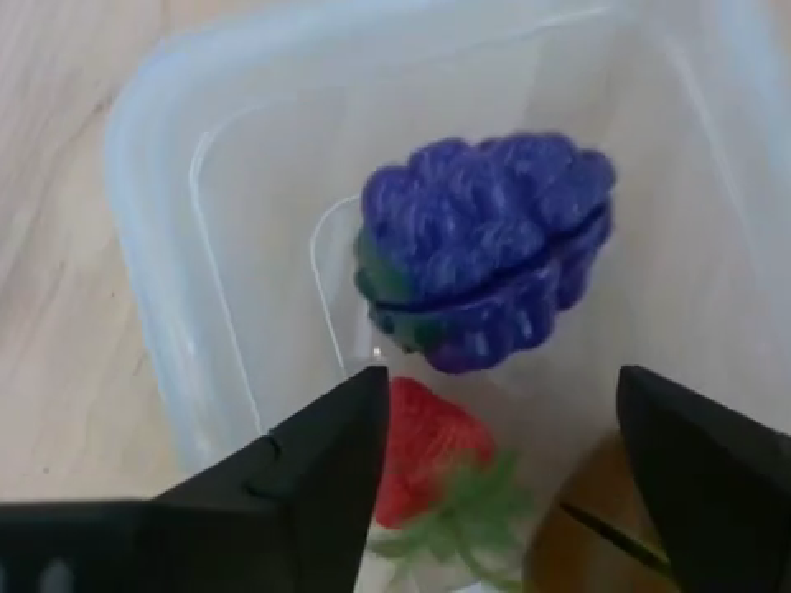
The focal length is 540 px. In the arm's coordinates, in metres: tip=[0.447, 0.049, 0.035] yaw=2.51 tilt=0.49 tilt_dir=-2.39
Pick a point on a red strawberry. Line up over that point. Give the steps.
Red strawberry: at (430, 462)
Spot straight below the gripper: (484, 388)
Gap right in the image ≈ -0.016 m
Gap up in the image ≈ -0.014 m
Image right, in the arm's axes = (cos(yaw), sin(yaw)) = (cos(2.51), sin(2.51)) = (-0.807, 0.590)
Image up, in the arm's axes = (-sin(yaw), cos(yaw)) = (-0.590, -0.807)
Move = gap right * image right + gap up * image up = -0.016 * (-0.807, 0.590) + (-0.014) * (-0.590, -0.807) = (0.021, 0.002) m
New position = tip + move = (0.447, 0.049) + (0.021, 0.002) = (0.468, 0.051) m
Distance to move = sqrt(0.021^2 + 0.002^2) = 0.021 m
Lined up to begin with (within 0.02 m)? 0.021 >= 0.02, so no
